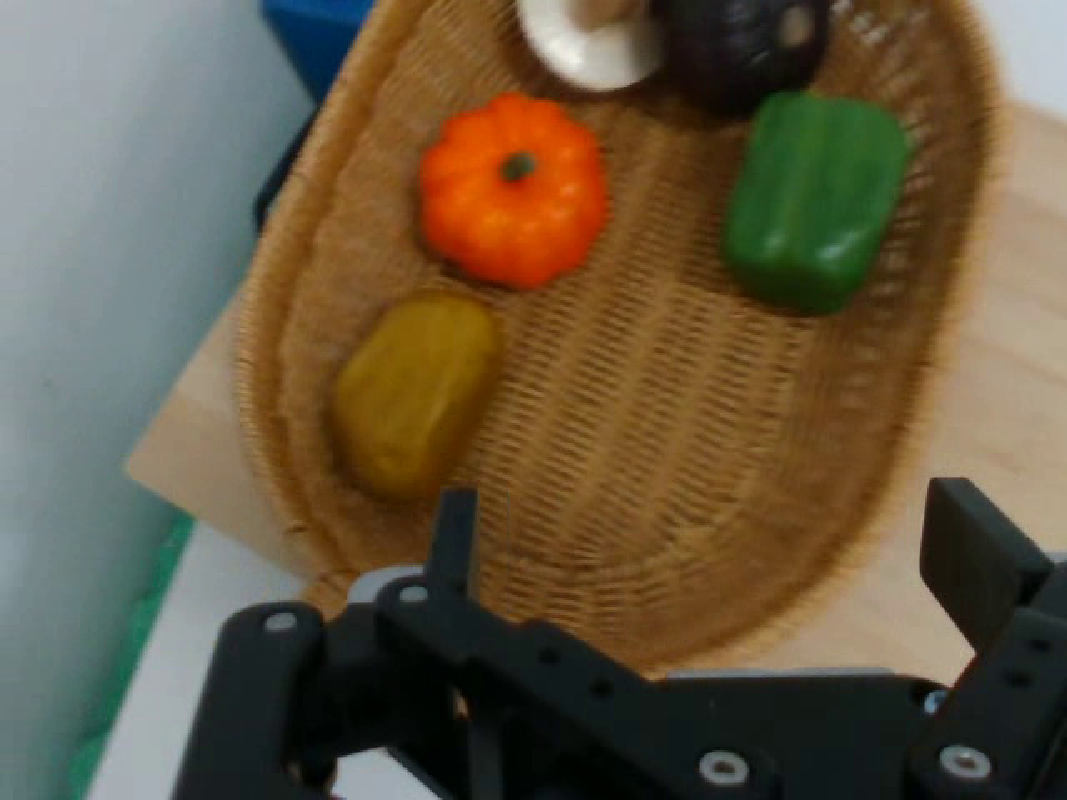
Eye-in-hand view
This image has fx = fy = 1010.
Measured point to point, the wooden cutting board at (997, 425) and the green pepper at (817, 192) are 5 inches apart.
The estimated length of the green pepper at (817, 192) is 3 inches.
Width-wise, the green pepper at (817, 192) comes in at 2 inches.
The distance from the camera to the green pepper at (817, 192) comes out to 15 inches.
